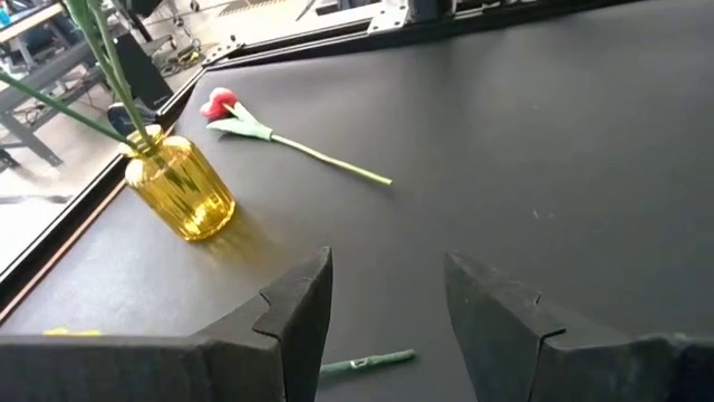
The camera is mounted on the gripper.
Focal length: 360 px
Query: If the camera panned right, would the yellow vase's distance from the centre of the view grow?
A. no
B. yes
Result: B. yes
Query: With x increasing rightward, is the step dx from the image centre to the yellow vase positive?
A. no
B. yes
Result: A. no
